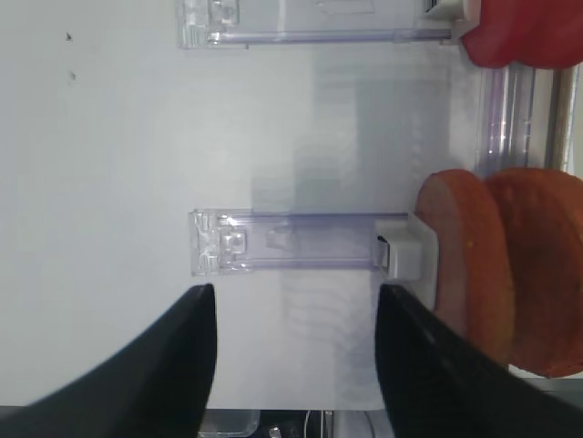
> Suppose you drive the end effector forward by 0.71 inches. Would you still come up short of the bun halves at (496, 273)? Reply YES or NO.
YES
> Are you pointing at the bun halves at (496, 273) closely enough that the miss is under 2 inches? Reply YES or NO.
NO
> Gripper aimed at the bun rack at (291, 241), within 0.9 inches? Reply YES or NO.
NO
> How far does the TCP still need to travel forward to reach the level of the bun rack at (291, 241)? No need to be exact. Tell me briefly.
The bun rack at (291, 241): 5 inches.
